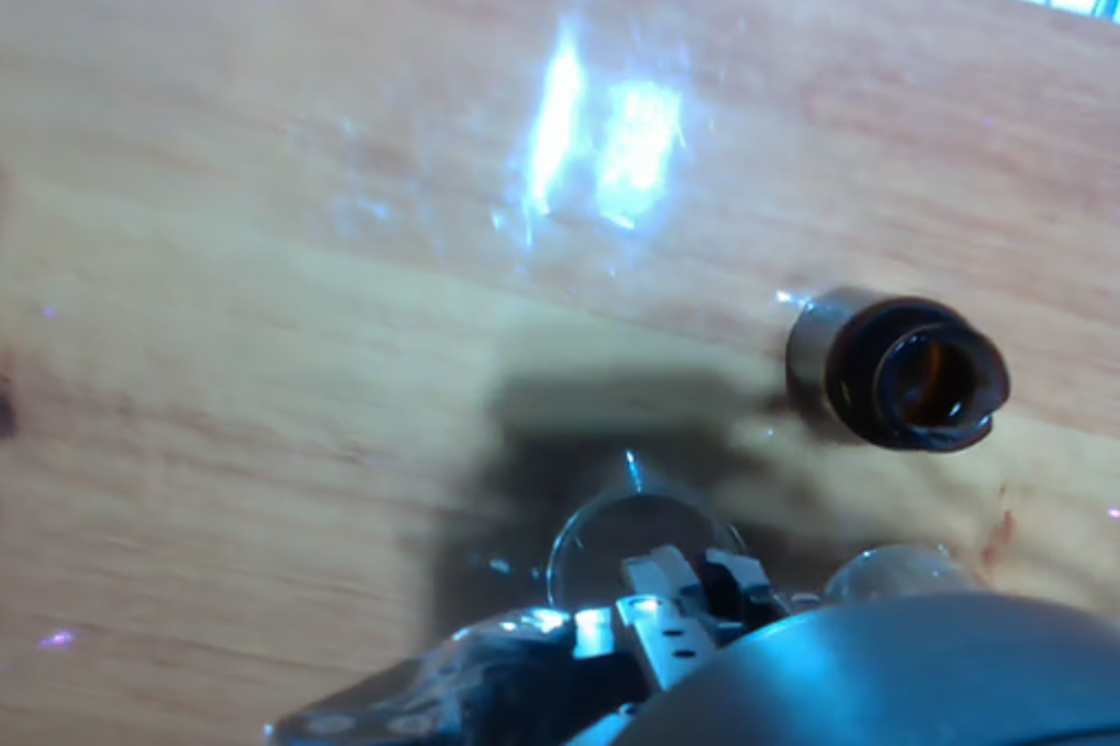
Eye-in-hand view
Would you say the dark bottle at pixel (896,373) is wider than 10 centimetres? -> nope
